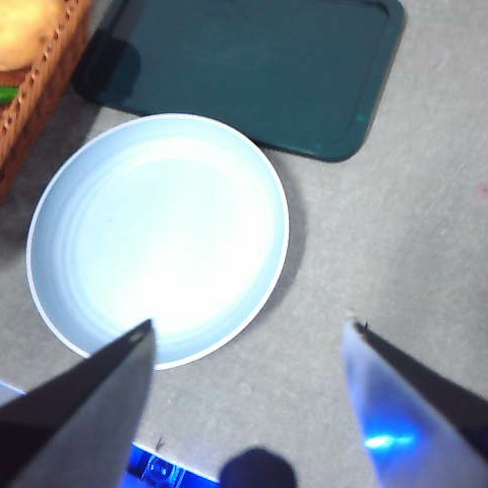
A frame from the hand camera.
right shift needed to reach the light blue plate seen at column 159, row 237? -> nope
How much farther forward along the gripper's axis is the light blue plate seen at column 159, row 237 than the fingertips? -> 0.231 meters
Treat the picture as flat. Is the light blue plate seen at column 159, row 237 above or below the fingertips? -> above
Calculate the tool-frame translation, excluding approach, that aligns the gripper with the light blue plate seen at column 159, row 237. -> 0.072 meters left and 0.053 meters down
